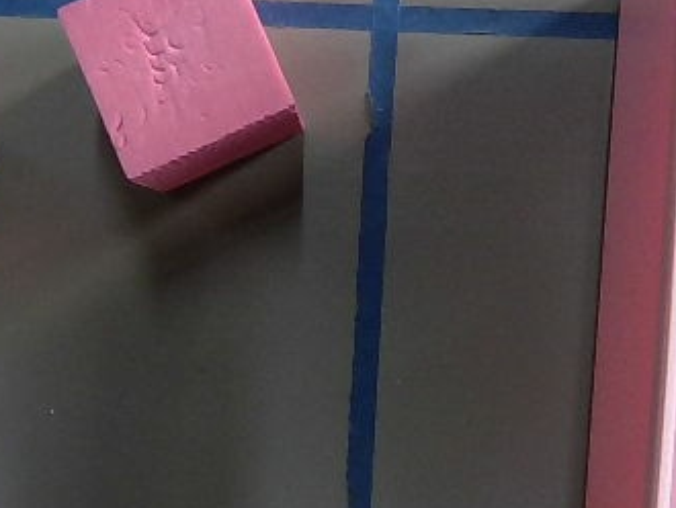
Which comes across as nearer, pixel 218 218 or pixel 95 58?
pixel 95 58

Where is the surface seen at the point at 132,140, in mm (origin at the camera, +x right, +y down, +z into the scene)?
(-67, -37, 305)

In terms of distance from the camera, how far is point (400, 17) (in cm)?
36.2

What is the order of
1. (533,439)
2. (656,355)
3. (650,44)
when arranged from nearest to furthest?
1. (656,355)
2. (650,44)
3. (533,439)

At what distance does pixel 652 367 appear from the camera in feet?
0.90

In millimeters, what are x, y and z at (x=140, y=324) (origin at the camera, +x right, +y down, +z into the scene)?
(-76, 27, 362)

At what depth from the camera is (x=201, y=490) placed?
361 mm

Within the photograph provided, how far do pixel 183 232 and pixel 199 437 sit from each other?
7.9cm

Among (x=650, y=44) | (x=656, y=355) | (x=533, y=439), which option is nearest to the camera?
(x=656, y=355)

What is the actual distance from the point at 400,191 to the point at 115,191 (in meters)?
0.11

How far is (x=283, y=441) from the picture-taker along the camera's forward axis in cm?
36.1

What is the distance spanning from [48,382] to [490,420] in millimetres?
170

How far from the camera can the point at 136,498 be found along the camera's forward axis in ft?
1.19

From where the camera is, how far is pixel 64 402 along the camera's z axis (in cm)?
36.2

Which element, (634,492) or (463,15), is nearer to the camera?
(634,492)

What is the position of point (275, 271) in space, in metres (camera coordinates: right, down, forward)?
(-0.024, 0.007, 0.361)

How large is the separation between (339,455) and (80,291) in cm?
11.7

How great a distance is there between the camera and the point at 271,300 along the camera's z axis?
36.1 centimetres

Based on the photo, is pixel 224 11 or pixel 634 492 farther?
pixel 224 11

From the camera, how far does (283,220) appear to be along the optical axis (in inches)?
14.23

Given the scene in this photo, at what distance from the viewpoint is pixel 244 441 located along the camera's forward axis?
1.185 ft

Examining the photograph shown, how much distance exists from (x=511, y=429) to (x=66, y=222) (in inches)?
7.36

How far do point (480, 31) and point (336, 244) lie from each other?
0.320ft
